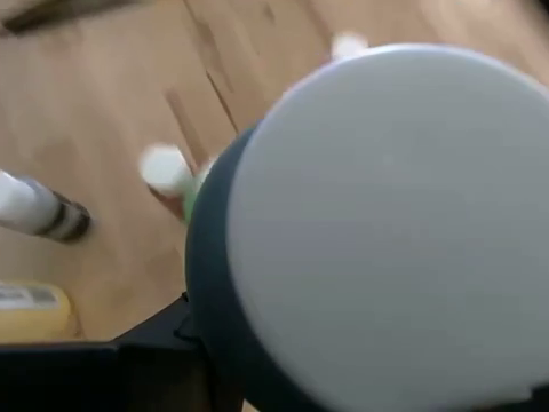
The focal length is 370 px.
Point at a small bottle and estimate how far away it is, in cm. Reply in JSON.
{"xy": [9, 199], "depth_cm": 21.2}
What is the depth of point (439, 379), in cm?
4.9
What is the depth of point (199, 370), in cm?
5.6
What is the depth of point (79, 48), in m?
0.348
